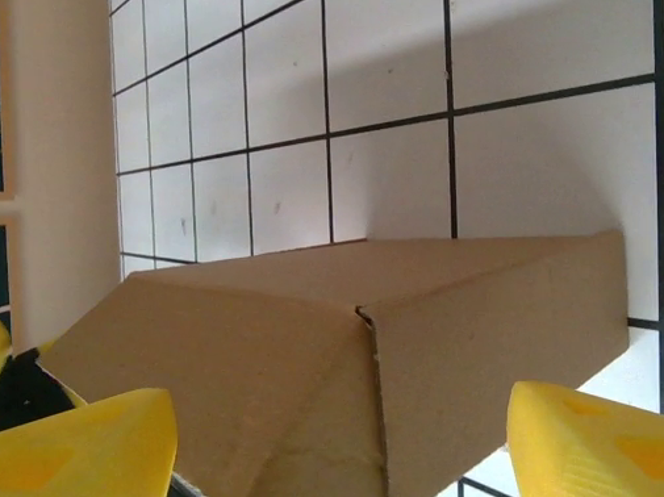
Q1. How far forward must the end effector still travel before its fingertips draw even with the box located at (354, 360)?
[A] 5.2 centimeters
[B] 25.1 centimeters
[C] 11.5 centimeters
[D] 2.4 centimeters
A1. D

